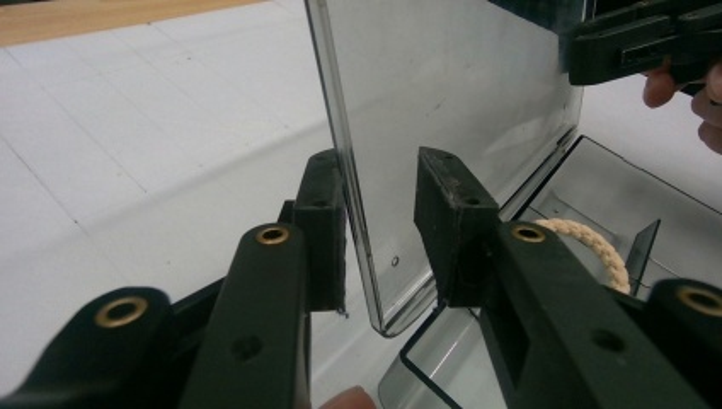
1. Does the spot at pixel (x=600, y=121) appear closer to the camera than the spot at pixel (x=297, y=275) in this picture?
1) No 2) Yes
1
2. What distance is the spot at pixel (x=4, y=116) from the camera at?
1) 14.7 inches 2) 28.5 inches 3) 7.6 inches 4) 55.2 inches
3
3. The spot at pixel (x=4, y=116) from the spot at pixel (x=147, y=108), distance?
1) 2.6 inches 2) 1.3 inches
1
4. If I'm looking through this camera, how far away is the spot at pixel (x=632, y=256)?
1) 3.9 inches 2) 2.7 inches 3) 7.8 inches 4) 5.5 inches
3
5. what depth is the spot at pixel (x=561, y=183) at
1) 4.9 inches 2) 9.9 inches
2
6. How far off is the spot at pixel (x=339, y=186) from whoever took this picture?
1) 3.4 inches 2) 2.3 inches
1
7. Find the distance between the spot at pixel (x=147, y=108) and the camera.
1) 8.6 inches 2) 15.7 inches
1
